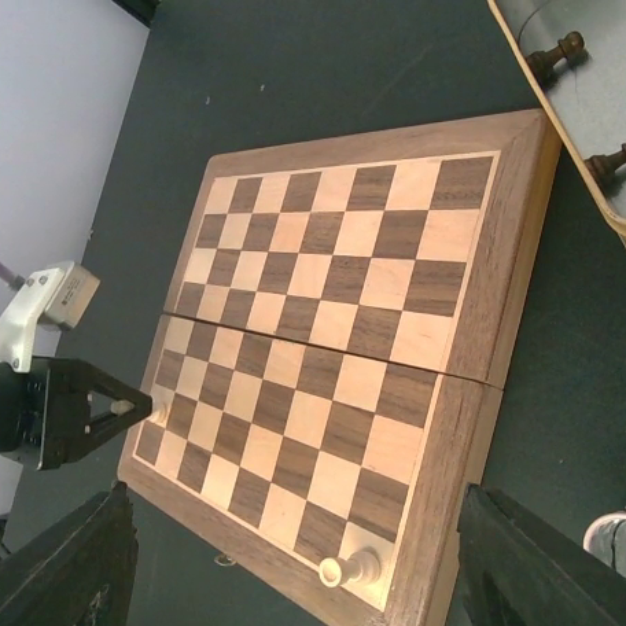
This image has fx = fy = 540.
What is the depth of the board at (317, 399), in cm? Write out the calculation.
Real size ≈ 28.3 cm
Endpoints: (271, 584), (386, 131)
Size in the image = sqrt((386 - 271)^2 + (584 - 131)^2) = 467 px
Depth = focal length * real size / size in the image = 540 * 28.3 / 467 = 32.7 cm
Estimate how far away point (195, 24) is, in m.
0.613
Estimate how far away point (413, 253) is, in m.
0.300
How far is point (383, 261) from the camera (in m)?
0.313
